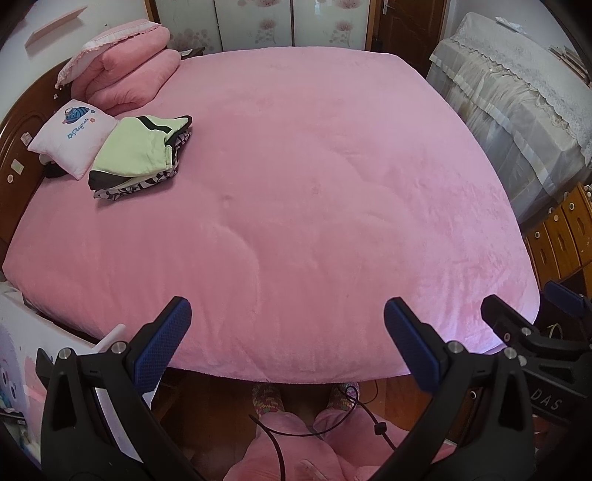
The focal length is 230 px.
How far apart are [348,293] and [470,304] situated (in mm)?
316

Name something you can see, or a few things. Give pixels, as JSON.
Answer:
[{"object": "black cable", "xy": [281, 433]}, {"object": "pink bed", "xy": [315, 207]}, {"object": "small white pillow", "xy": [72, 139]}, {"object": "lace-covered cabinet", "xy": [518, 93]}]

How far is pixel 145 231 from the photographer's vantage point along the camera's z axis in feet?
1.622

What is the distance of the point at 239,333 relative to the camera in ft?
1.340

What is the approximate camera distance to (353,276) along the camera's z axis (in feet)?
1.487

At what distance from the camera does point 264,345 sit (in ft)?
1.326

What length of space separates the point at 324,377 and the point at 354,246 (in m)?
0.287

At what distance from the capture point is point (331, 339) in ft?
1.327

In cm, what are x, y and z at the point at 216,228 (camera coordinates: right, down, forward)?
(-17.2, -2.2, 49.9)

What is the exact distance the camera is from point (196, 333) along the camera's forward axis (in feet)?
1.328

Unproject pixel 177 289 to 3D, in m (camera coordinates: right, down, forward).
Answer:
(-0.247, 0.111, 0.437)

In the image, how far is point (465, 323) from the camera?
0.384m

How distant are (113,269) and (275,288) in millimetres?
426

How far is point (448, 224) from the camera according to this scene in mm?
498

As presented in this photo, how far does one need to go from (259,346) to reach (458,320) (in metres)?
0.438
